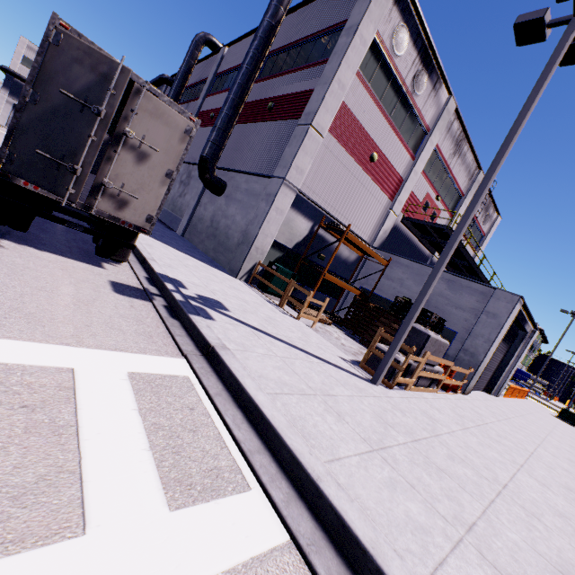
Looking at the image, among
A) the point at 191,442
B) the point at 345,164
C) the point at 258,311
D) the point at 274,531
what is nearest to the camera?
the point at 274,531

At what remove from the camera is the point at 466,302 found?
13.8 metres

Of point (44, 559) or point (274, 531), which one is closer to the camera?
point (44, 559)

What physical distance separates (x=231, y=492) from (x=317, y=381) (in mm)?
3216

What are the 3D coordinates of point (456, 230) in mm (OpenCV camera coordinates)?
(4149, -1398, 7043)

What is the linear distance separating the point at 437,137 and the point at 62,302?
820 inches

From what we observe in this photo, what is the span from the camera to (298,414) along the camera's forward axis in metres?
4.08

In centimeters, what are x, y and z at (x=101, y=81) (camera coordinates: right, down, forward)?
(-324, -358, 499)

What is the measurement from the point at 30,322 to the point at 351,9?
17129 millimetres

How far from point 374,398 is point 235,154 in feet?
51.4

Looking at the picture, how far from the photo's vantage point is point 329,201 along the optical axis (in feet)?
48.8

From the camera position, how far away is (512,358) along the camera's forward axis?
17672 mm

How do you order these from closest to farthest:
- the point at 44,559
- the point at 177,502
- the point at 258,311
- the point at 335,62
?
the point at 44,559 < the point at 177,502 < the point at 258,311 < the point at 335,62

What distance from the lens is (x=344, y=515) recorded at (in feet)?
8.75

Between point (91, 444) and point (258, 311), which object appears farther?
point (258, 311)

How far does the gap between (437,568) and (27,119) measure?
8.31 metres

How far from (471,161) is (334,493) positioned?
25.7 meters

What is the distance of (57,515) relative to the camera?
188cm

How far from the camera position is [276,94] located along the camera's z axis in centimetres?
1562

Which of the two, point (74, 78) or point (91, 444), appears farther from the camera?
point (74, 78)

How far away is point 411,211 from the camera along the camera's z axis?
18578 millimetres

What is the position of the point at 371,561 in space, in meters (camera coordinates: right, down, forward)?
(0.70, 2.28, 2.40)

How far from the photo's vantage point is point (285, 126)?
46.3 feet
